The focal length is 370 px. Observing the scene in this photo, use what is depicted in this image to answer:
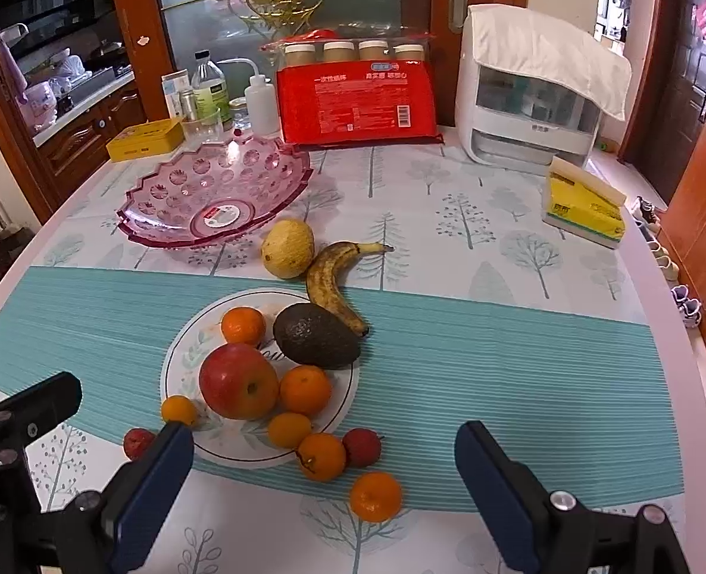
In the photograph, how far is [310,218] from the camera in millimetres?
502

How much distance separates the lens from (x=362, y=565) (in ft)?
0.733

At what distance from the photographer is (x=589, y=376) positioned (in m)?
0.334

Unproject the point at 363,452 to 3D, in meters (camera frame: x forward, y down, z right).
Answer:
(0.267, 0.130, 0.010)

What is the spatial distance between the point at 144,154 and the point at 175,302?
19.56 inches

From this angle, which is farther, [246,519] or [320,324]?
[320,324]

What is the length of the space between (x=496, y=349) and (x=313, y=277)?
209 millimetres

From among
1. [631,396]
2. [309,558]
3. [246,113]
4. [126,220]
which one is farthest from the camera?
[246,113]

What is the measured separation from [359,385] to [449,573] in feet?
0.630

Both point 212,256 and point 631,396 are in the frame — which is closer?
point 631,396

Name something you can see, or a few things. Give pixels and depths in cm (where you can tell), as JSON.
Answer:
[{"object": "empty pink glass bowl", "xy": [216, 197]}, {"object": "yellow pear", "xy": [287, 247], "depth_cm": 37.5}, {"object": "red apple", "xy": [238, 381], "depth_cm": 27.6}, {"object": "banana", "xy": [330, 285], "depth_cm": 38.0}, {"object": "dark avocado", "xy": [315, 335], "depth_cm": 32.4}, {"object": "white plate", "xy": [186, 352], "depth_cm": 35.6}]

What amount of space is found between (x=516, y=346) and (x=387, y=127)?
449mm

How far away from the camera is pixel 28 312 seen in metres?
0.395

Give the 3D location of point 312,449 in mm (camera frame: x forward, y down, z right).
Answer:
(260, 125, -30)

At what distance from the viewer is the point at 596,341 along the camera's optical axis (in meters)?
0.364

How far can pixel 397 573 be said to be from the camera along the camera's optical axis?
219 mm

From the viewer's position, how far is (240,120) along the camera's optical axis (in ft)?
2.365

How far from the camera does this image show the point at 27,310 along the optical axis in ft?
1.305
